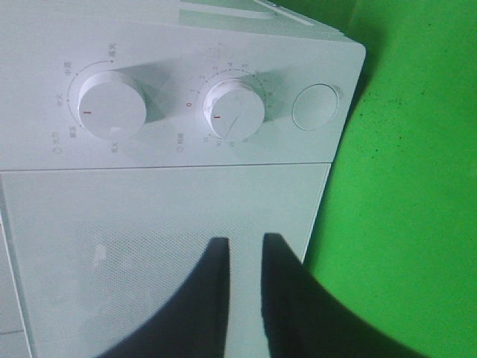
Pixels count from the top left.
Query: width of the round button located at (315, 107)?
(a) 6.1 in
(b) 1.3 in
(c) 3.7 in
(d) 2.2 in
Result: b
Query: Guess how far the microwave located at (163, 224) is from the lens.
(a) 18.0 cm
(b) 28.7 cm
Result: b
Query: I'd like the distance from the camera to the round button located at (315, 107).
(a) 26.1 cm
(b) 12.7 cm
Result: a
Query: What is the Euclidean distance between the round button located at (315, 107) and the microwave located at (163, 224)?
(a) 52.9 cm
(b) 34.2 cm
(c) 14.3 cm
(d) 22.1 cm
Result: c
